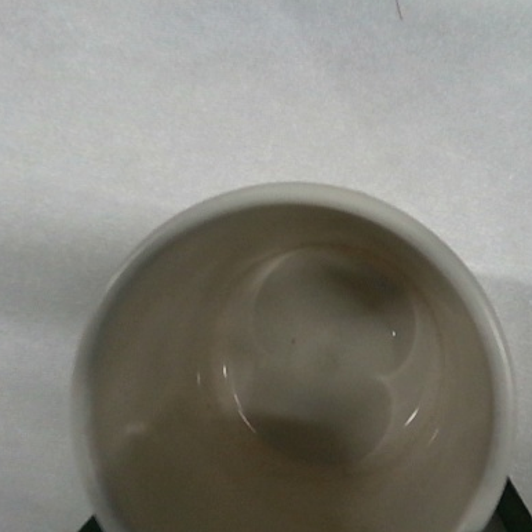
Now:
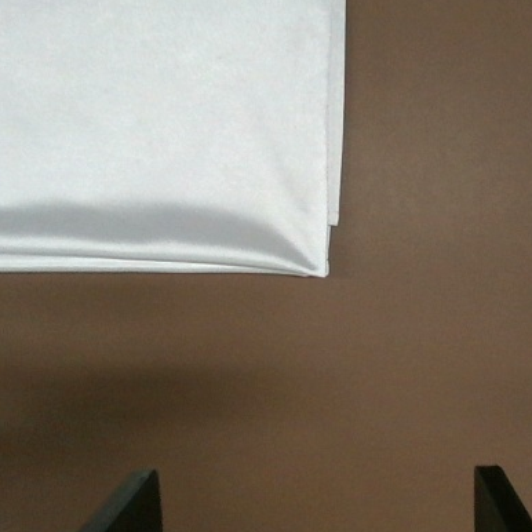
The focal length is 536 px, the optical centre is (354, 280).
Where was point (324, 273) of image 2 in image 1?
out of view
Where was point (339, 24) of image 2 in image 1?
out of view
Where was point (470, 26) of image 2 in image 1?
out of view
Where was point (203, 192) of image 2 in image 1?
out of view
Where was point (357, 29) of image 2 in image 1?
out of view
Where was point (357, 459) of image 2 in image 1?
out of view
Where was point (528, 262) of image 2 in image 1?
out of view
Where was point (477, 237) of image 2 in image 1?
out of view
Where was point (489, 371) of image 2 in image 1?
out of view
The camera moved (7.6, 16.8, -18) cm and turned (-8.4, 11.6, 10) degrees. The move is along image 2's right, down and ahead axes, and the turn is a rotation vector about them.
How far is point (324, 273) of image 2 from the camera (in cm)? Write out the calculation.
Match in image 1: out of view, so can't triangulate
Depth by eye: about 38.8 cm
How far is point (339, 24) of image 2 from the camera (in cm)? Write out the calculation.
Match in image 1: out of view, so can't triangulate
Depth by eye: about 38.6 cm
